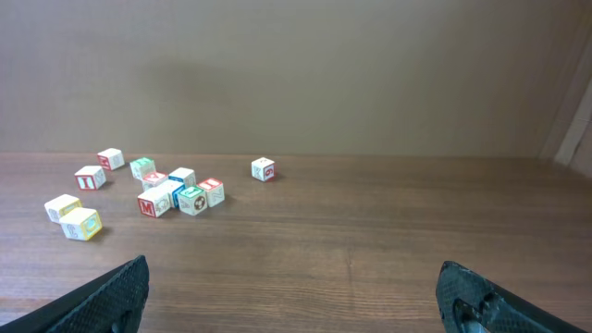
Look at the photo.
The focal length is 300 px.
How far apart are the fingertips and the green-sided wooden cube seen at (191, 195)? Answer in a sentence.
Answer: Distance from the claw tips to the green-sided wooden cube seen at (191, 195) is estimated at 364 mm.
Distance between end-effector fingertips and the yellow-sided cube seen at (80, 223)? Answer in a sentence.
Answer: The yellow-sided cube seen at (80, 223) is located 388 mm from the end effector's fingertips.
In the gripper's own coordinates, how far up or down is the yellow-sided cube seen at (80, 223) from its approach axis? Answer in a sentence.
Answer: The up/down offset of the yellow-sided cube seen at (80, 223) from the tool axis, in the gripper frame, is 151 mm down.
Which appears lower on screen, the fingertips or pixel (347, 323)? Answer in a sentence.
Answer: Pixel (347, 323) is lower in the photo.
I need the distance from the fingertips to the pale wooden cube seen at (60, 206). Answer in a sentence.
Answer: Measured at the fingertips, my distance to the pale wooden cube seen at (60, 206) is 443 mm.
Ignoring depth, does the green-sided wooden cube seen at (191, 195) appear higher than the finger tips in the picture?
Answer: Yes.
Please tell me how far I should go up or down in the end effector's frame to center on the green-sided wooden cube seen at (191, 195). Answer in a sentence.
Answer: The gripper's vertical error to the green-sided wooden cube seen at (191, 195), expressed in its own frame, is 146 mm down.
